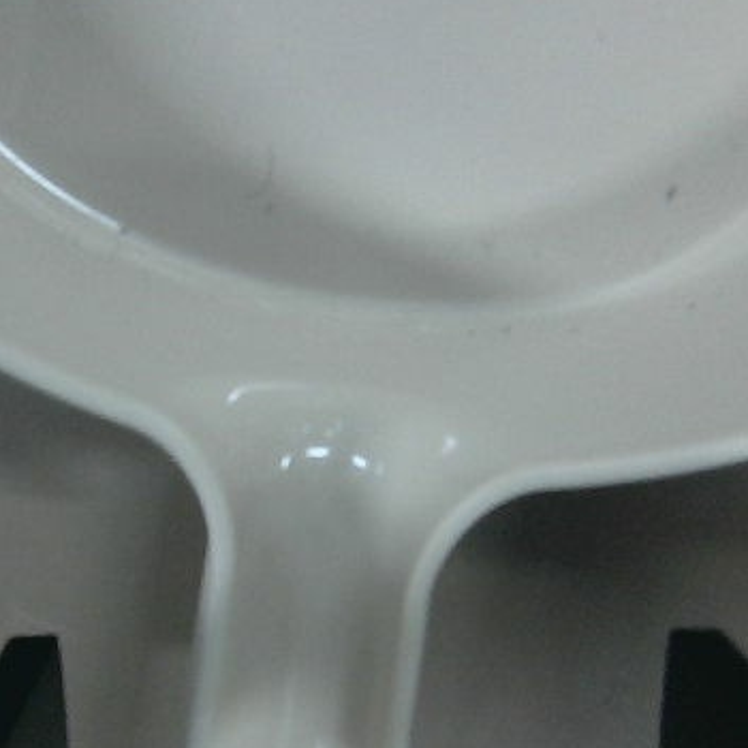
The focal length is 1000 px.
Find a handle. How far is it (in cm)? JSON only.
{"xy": [321, 567], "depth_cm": 15.6}
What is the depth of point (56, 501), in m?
0.205
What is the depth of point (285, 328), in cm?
17.6
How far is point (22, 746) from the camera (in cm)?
12.1
